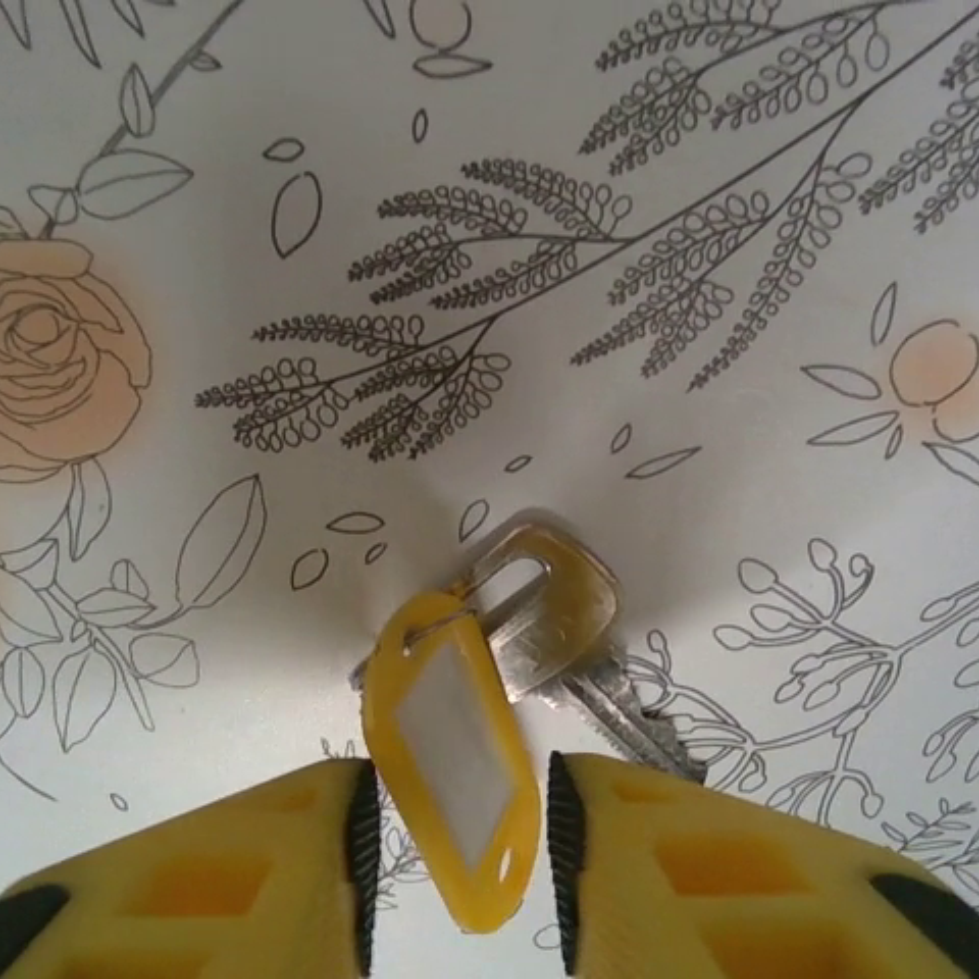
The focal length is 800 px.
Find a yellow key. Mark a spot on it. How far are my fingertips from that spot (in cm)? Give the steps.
Where the fingertips would meet: at (464, 792), depth ≈ 9.3 cm
Yellow key: at (441, 733), depth ≈ 9.9 cm
Ahead = object depth - fingertip depth = 9.9 - 9.3 = 0.6 cm
Right of the fingertips ≈ -0.3 cm
Down from the fingertips ≈ -0.5 cm
Distance = √(ahead² + right² + down²) = √(0.6² + (-0.3)² + (-0.5)²) = 0.8 cm
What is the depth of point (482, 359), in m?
0.091
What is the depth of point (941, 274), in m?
0.089
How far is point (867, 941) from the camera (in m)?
0.055
